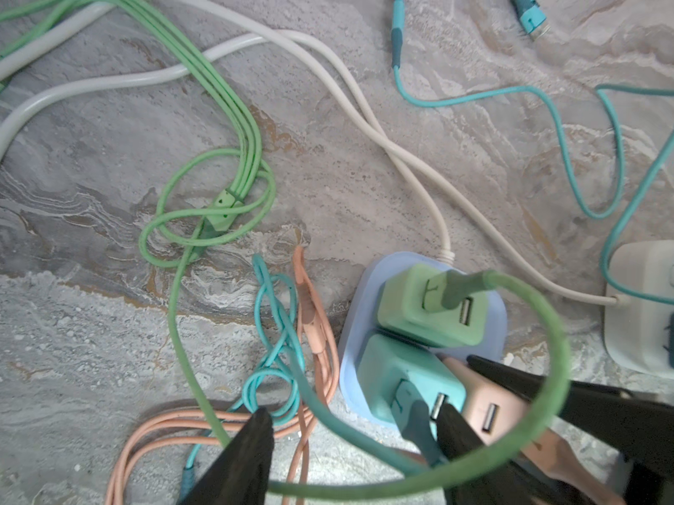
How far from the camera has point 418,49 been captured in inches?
8.40

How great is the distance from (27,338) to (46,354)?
13 millimetres

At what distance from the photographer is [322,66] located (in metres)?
0.202

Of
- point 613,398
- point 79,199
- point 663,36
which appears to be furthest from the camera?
point 663,36

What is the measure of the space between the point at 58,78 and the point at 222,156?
0.100 meters

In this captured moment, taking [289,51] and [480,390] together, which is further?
[289,51]

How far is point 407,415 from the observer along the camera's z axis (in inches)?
3.90

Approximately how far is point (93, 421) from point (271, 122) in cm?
20.1

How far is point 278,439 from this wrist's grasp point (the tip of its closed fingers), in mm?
117

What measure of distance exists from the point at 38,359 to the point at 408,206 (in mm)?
241

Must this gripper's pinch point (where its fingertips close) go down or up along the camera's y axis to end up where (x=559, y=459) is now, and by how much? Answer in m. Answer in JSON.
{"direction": "down", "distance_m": 0.023}

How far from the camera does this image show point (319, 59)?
0.664 feet

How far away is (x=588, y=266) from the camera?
8.71 inches

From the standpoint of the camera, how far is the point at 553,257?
8.57 inches

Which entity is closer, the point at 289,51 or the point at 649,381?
the point at 289,51

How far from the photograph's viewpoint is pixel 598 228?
0.738 feet

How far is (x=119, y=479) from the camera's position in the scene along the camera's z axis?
167 mm

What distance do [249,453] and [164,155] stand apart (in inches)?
6.91

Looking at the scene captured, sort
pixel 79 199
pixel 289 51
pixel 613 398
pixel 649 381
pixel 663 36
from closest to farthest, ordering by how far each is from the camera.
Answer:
pixel 613 398 < pixel 79 199 < pixel 289 51 < pixel 649 381 < pixel 663 36

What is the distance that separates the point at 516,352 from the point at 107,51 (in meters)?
0.336

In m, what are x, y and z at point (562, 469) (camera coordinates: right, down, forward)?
(0.088, 0.079, 0.103)

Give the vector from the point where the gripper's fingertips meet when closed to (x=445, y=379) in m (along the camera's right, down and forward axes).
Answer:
(0.041, -0.002, 0.025)

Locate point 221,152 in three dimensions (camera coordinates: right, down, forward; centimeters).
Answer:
(-7.4, -6.0, 19.0)

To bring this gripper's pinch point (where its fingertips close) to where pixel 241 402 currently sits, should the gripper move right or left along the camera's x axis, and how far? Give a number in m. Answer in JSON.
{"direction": "left", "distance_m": 0.064}

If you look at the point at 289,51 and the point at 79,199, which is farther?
the point at 289,51

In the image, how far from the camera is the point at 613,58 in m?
0.237

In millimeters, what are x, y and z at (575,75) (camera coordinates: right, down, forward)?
(202, -140, 231)
